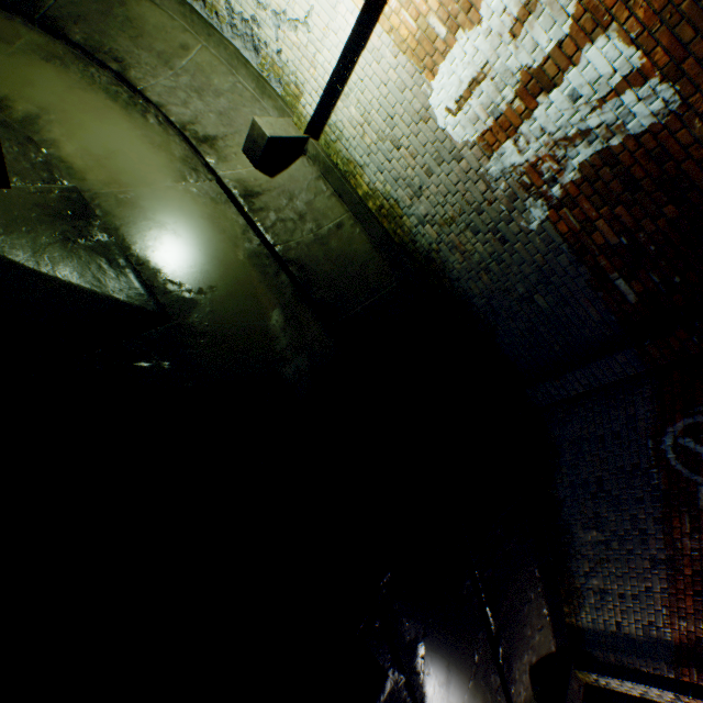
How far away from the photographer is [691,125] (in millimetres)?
2816

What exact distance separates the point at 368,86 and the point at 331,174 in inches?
46.1

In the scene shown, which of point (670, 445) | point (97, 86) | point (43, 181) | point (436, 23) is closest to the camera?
point (43, 181)

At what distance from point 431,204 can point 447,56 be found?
4.91ft

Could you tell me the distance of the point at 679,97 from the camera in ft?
9.11

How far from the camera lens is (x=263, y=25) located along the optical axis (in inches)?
191

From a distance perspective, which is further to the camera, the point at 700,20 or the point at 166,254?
the point at 166,254

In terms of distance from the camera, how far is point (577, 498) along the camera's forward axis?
5066 mm

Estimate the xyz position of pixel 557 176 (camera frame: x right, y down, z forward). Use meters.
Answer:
(2.13, -1.81, 3.63)

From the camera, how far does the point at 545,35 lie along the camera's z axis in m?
3.19

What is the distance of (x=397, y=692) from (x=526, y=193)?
5283mm

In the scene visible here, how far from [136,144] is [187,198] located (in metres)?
0.88

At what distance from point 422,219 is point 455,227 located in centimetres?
48

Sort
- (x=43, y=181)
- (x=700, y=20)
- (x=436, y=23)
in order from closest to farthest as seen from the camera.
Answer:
(x=700, y=20) → (x=43, y=181) → (x=436, y=23)

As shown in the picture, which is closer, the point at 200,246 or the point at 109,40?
the point at 200,246

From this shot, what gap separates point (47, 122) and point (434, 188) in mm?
4420

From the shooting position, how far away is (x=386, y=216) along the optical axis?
5.06m

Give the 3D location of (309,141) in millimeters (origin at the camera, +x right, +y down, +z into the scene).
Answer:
(-625, -3107, 5191)

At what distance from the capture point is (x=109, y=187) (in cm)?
386

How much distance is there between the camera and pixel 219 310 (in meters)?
3.89

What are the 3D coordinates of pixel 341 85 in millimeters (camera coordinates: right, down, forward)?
(-138, -3529, 4656)

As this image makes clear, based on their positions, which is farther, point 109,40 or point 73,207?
point 109,40

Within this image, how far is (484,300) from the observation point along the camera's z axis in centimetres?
469
